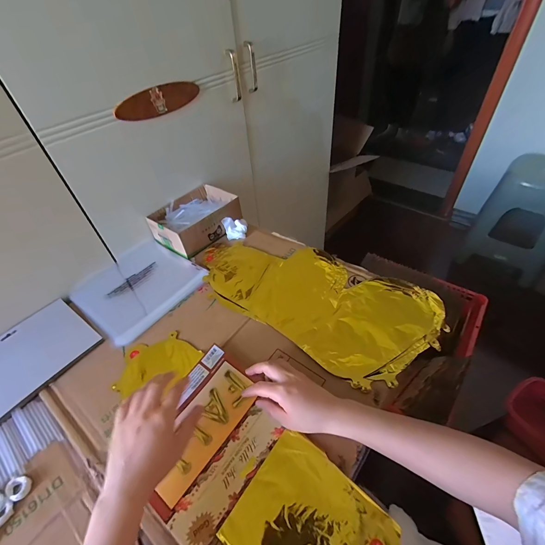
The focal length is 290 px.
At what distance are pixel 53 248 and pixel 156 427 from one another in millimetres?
438

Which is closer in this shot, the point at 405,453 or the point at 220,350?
the point at 405,453

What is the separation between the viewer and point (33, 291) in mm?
545

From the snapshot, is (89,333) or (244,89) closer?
(89,333)

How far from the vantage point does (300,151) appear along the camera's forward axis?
130.7cm

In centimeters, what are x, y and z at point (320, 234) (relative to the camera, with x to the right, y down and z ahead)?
(25.0, -19.5, 147.9)

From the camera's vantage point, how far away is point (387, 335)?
46.9cm

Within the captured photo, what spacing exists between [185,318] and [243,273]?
0.14 m

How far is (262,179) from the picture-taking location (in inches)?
56.90

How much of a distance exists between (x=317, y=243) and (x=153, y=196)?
0.97 m

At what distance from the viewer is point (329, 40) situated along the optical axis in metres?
0.97

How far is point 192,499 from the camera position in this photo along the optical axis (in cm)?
33.4

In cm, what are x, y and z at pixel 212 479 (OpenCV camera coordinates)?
(-7.4, 25.2, 34.8)

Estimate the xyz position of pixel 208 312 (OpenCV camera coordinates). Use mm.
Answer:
(-118, 74, 525)

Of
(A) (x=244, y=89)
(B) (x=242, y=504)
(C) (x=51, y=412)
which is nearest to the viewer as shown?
(B) (x=242, y=504)

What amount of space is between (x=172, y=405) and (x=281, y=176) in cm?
125.3

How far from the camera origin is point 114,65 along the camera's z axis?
1.808 feet

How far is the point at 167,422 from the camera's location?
332 mm

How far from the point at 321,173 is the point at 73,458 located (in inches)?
49.60

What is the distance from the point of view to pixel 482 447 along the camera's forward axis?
0.32 meters

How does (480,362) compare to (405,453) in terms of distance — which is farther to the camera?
(480,362)

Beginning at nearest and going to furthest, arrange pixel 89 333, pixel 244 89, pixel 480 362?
1. pixel 89 333
2. pixel 244 89
3. pixel 480 362

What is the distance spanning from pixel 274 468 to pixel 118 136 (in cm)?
67.3
